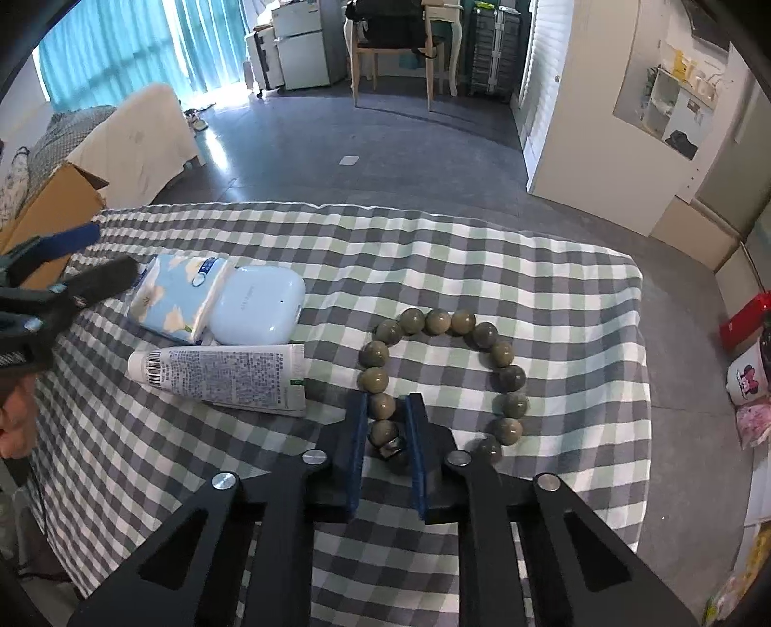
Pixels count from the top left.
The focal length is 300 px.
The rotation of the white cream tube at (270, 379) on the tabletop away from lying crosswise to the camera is 2 degrees.
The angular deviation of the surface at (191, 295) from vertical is 85 degrees.
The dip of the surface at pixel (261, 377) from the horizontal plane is 23 degrees.
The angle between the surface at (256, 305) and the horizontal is 5 degrees.
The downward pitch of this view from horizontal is 61 degrees.
